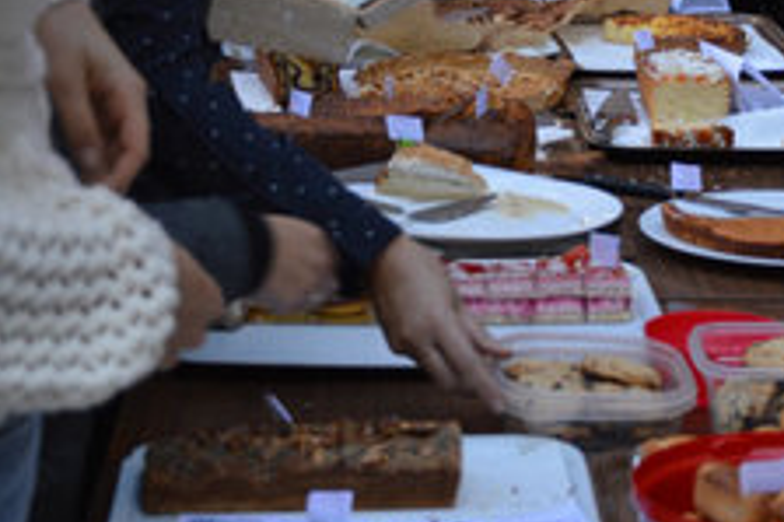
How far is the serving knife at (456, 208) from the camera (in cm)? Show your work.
Edge pixels: (406, 216), (491, 203)
Actual size parallel to the image plane ≈ 10.2 cm
Apparent size = √((491 - 406)² + (216 - 203)²) = 86 px
Focal length ≈ 1970 px
Distance = focal length · actual size / apparent size = 1970 · 10.2 / 86 = 233.7 cm
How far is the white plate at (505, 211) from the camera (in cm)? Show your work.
Edge pixels: (351, 190), (620, 199)
Actual size parallel to the image plane ≈ 32.1 cm
Apparent size = √((620 - 351)² + (199 - 190)²) = 269 px
Distance = focal length · actual size / apparent size = 1970 · 32.1 / 269 = 235.1 cm
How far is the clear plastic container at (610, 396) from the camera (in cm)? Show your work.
Edge pixels: (504, 389), (697, 389)
Actual size parallel to the image plane ≈ 17.1 cm
Apparent size = 697 - 504 = 193 px
Distance = focal length · actual size / apparent size = 1970 · 17.1 / 193 = 174.5 cm
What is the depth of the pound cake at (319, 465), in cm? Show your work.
Edge pixels: (143, 469), (461, 463)
Actual size parallel to the image plane ≈ 25.7 cm
Apparent size = √((461 - 143)² + (469 - 463)²) = 318 px
Distance = focal length · actual size / apparent size = 1970 · 25.7 / 318 = 159.2 cm
